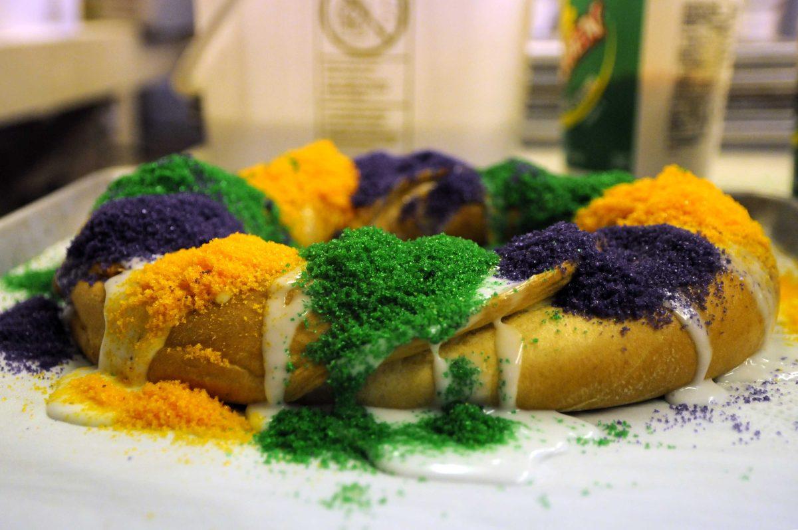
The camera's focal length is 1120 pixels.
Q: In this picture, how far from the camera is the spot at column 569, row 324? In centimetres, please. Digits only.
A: 50.4
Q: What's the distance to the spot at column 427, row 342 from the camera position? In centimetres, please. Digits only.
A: 48.4
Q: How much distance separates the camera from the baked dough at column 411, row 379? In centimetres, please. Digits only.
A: 49.4
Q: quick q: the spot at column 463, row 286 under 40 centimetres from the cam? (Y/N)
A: N
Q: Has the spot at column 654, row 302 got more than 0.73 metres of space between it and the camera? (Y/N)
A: N
